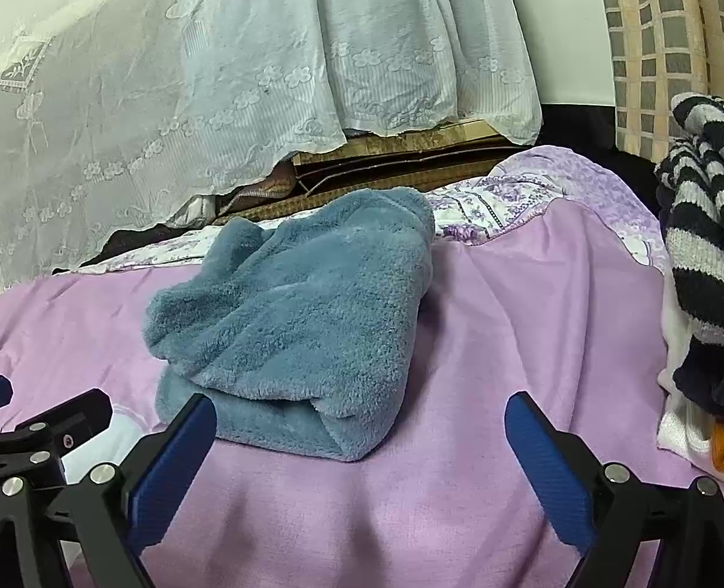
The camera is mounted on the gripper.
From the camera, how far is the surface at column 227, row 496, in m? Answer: about 0.178 m
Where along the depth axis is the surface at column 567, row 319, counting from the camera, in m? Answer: about 0.253 m
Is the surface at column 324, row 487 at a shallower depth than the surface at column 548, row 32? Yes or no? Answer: yes
